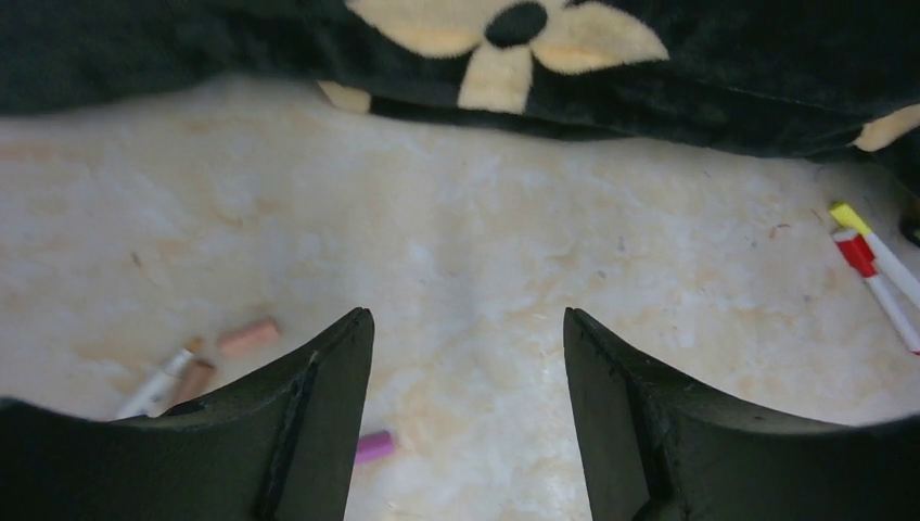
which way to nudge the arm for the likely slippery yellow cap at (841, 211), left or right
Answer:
right
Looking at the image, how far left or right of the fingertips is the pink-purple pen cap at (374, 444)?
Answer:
51 mm to the left
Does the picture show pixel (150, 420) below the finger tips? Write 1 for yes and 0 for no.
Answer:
1
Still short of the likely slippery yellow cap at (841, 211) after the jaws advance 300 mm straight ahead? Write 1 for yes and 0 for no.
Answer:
0
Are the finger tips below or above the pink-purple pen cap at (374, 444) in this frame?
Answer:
above
